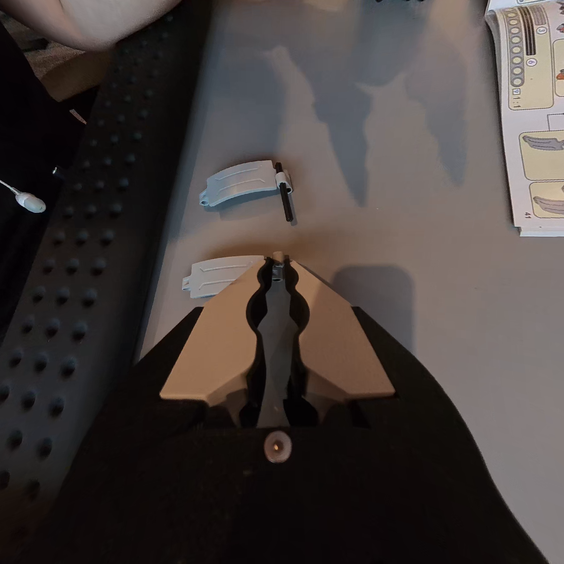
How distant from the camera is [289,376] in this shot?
143 mm

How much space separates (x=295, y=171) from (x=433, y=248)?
0.110 meters

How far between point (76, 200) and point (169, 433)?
21.1cm

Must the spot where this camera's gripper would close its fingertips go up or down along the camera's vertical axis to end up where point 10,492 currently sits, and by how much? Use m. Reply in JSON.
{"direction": "down", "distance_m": 0.131}

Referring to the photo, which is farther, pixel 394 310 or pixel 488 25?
pixel 488 25

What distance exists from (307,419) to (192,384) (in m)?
0.093

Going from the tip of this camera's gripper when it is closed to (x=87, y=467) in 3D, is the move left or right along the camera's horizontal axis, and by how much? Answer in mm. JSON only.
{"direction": "left", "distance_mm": 40}

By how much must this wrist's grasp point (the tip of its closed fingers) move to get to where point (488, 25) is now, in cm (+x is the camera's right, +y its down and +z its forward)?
(16.0, -18.4, 2.9)

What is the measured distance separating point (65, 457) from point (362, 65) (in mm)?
339

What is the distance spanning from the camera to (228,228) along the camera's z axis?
0.178m

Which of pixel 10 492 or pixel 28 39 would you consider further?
pixel 28 39

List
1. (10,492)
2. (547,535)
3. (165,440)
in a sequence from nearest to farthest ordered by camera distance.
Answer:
1. (165,440)
2. (547,535)
3. (10,492)

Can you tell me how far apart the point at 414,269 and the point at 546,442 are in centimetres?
10.2

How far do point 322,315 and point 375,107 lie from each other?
0.181 meters

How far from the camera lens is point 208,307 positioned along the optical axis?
0.095 m

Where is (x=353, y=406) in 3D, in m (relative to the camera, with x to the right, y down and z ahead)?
(0.019, 0.033, 0.062)

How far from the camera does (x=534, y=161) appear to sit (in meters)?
0.148

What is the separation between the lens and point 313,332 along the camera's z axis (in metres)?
0.083

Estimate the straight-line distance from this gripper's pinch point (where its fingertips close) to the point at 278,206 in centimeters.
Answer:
4.8

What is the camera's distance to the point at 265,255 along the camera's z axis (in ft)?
0.546

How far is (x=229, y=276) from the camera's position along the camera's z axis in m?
0.153

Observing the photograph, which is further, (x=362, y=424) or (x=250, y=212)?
(x=250, y=212)

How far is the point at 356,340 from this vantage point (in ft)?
0.264

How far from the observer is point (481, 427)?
12.0 cm

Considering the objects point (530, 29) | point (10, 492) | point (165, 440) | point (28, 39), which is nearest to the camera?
point (165, 440)

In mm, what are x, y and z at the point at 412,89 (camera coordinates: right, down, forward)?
(99, -146, 180)

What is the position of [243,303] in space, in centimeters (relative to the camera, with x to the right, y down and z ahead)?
(-1.6, 0.9, 9.7)
